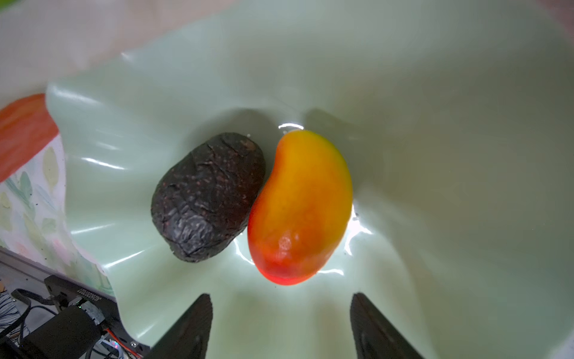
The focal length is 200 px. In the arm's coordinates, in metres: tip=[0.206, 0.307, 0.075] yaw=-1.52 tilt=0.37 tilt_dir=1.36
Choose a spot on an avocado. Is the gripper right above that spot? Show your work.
Avocado: at (208, 197)
Where the gripper would land: (287, 283)
Offset right in the image: about -0.042 m
Offset up in the image: about 0.041 m
Image right, in the arm's axes = (cos(yaw), sin(yaw)) = (cos(-1.52), sin(-1.52)) = (0.051, -0.999)
Image up, in the arm's axes = (-sin(yaw), cos(yaw)) = (0.999, 0.051)
Move = offset right * image right + offset up * image up = -0.042 * (0.051, -0.999) + 0.041 * (0.999, 0.051) = (0.039, 0.044) m
New position = tip + move = (0.206, 0.307) + (0.039, 0.044) = (0.245, 0.351) m
Distance to move = sqrt(0.039^2 + 0.044^2) = 0.059 m
Lined up (within 0.02 m)? 0.059 >= 0.02, so no
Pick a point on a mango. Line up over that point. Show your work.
Mango: at (299, 208)
Where the gripper would land: (287, 283)
Offset right in the image: about 0.004 m
Offset up in the image: about 0.041 m
Image right, in the arm's axes = (cos(yaw), sin(yaw)) = (cos(-1.52), sin(-1.52)) = (0.051, -0.999)
Image up, in the arm's axes = (-sin(yaw), cos(yaw)) = (0.999, 0.051)
Move = offset right * image right + offset up * image up = 0.004 * (0.051, -0.999) + 0.041 * (0.999, 0.051) = (0.041, -0.002) m
New position = tip + move = (0.206, 0.307) + (0.041, -0.002) = (0.247, 0.305) m
Distance to move = sqrt(0.041^2 + (-0.002)^2) = 0.041 m
Already lined up (within 0.02 m)? 0.041 >= 0.02, so no
